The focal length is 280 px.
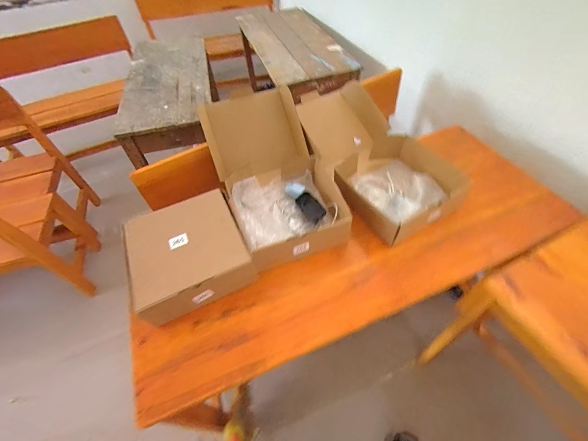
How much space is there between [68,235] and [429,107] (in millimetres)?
1941

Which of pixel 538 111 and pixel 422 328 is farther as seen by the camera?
pixel 422 328

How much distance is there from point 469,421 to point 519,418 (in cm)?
20.1

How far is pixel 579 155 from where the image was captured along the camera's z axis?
1.058m

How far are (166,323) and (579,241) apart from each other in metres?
1.035

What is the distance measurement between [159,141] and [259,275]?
0.937 meters

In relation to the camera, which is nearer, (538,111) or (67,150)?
(538,111)

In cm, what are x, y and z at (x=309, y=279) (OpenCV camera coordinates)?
(3.9, 14.7, 70.5)

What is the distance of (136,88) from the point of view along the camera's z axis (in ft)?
4.982

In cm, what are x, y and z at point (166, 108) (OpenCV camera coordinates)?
(-60.3, -53.1, 135.0)

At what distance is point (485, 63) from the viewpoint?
3.873ft

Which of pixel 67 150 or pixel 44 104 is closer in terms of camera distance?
pixel 44 104

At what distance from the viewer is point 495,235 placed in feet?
2.437

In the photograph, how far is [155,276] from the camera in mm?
633

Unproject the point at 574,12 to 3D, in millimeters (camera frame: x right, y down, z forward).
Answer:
(969, -717, 982)

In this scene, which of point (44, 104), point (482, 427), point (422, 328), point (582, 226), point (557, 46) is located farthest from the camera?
point (44, 104)

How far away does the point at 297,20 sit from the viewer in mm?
1981

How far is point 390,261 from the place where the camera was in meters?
0.718

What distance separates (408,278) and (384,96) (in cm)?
88.5

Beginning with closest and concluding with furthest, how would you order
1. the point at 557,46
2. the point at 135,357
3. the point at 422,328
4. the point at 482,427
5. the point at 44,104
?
the point at 135,357
the point at 557,46
the point at 482,427
the point at 422,328
the point at 44,104

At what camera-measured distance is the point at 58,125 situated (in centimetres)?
190.2

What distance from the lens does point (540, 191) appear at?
33.59 inches

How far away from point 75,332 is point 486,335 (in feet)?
6.831
